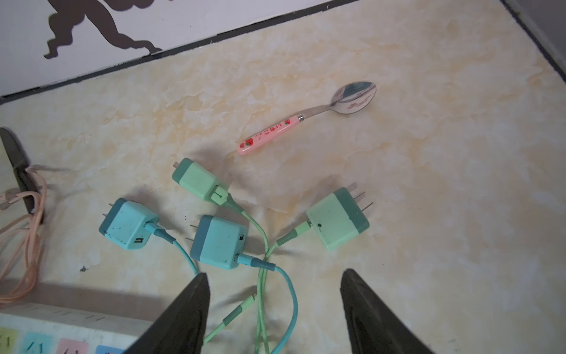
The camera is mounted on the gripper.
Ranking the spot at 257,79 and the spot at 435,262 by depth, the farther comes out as the spot at 257,79.
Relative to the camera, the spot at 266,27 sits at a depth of 0.315 m.
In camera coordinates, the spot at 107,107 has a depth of 0.317 m.
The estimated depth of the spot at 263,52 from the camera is 0.299 m.
